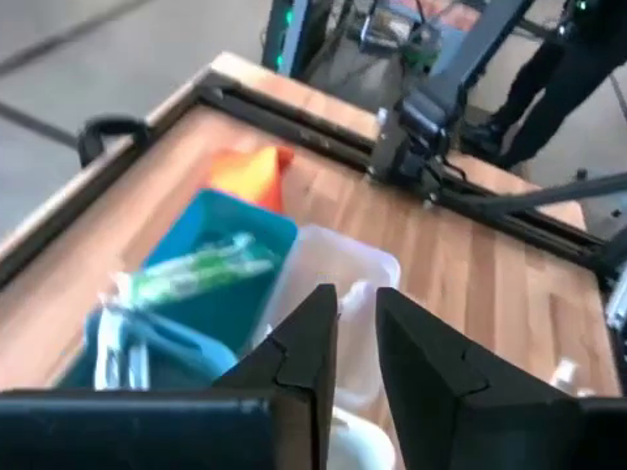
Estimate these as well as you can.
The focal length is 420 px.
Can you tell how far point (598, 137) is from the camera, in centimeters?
Its depth is about 301.1 centimeters.

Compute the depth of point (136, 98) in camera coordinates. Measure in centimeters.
200.8 centimeters from the camera.

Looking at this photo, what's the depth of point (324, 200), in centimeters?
It's about 63.6 centimeters away.

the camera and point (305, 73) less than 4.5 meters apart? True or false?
True.

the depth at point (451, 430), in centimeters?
6.0 centimeters, roughly.

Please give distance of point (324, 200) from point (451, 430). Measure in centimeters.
About 58.1 centimeters, straight-line.

